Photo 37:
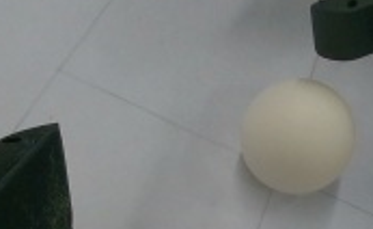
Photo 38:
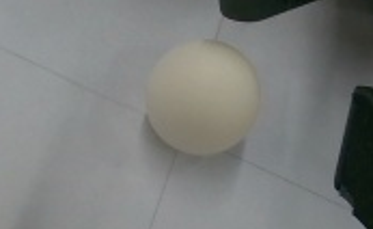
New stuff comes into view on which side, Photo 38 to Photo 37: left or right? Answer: Left.
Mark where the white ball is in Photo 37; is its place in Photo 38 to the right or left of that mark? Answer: Left.
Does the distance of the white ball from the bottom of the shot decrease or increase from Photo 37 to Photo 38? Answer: Increase.
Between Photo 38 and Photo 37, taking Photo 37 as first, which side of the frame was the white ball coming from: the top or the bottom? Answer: The bottom.
